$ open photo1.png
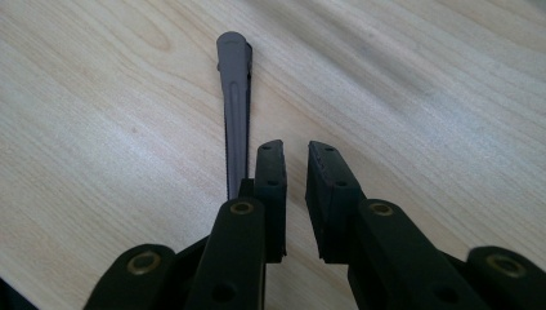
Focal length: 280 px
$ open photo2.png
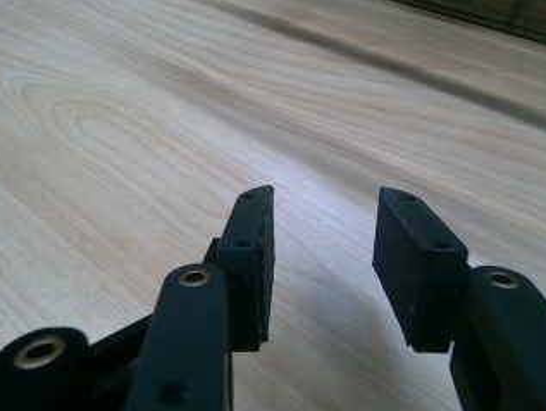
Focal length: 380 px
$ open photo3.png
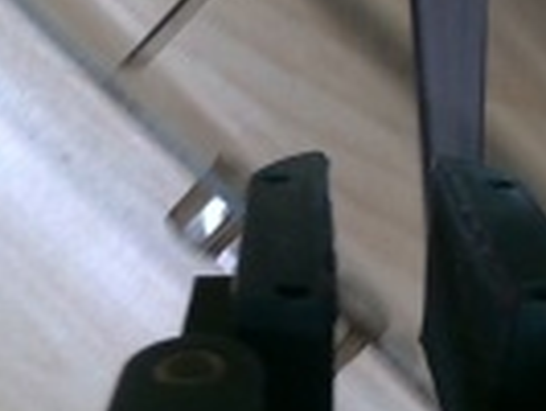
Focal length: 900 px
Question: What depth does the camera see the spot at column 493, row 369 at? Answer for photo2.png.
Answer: It's 5.4 cm away.

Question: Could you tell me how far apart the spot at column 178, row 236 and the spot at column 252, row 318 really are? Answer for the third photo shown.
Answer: They're about 14.0 cm apart.

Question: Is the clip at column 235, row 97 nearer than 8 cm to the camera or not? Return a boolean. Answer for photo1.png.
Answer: false

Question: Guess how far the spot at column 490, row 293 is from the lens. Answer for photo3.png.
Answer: The depth is 7.9 cm.

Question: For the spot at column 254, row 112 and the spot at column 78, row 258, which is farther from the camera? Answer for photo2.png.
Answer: The spot at column 254, row 112 is the more distant one.

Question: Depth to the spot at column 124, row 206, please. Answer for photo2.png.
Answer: Estimated at 15.5 cm.

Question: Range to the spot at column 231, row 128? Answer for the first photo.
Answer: Maybe 12.1 cm.

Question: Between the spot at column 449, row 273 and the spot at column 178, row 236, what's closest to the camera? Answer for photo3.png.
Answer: The spot at column 449, row 273, by the look of it.

